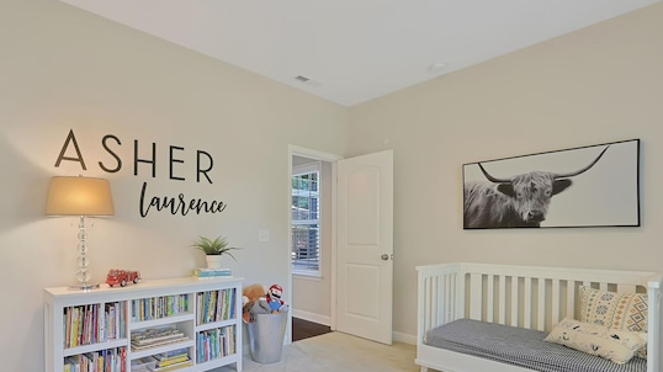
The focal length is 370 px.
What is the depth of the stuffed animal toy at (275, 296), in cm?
329.5
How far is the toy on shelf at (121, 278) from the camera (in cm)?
250.6
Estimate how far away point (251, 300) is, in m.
3.366
